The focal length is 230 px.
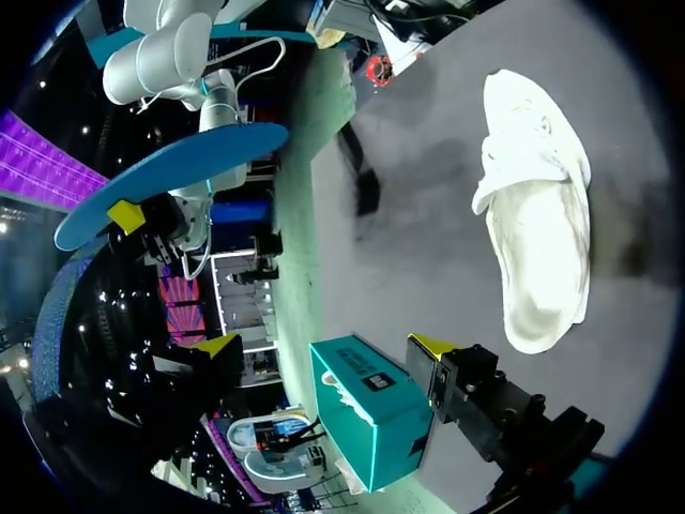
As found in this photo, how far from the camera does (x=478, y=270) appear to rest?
0.884ft

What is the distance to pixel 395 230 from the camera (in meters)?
0.442

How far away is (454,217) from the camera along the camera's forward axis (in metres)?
0.303

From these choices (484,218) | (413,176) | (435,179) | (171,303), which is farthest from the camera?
(171,303)

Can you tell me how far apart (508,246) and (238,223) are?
22.841 ft

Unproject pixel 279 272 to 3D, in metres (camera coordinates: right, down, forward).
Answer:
(-1.532, 0.454, 6.209)

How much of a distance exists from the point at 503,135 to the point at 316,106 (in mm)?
3379

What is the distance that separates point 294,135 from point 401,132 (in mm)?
4164

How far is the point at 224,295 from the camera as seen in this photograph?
21.051 feet

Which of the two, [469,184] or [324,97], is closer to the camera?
[469,184]

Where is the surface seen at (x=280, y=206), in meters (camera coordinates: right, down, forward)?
(-1.315, -1.226, 5.358)

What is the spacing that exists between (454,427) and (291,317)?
5.418 metres

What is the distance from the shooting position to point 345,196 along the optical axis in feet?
2.060

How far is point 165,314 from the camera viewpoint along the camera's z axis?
5487mm

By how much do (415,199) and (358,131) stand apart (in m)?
0.273

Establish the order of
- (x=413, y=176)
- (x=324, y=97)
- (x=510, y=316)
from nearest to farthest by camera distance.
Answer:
(x=510, y=316)
(x=413, y=176)
(x=324, y=97)

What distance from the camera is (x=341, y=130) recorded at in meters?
0.594

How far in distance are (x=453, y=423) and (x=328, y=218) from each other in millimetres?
689

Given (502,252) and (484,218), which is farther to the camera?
(484,218)

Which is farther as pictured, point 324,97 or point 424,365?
point 324,97

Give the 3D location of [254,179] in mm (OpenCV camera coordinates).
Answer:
(-2264, -2162, 5847)

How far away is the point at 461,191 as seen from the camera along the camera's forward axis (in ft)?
0.922

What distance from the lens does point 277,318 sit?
6991 mm
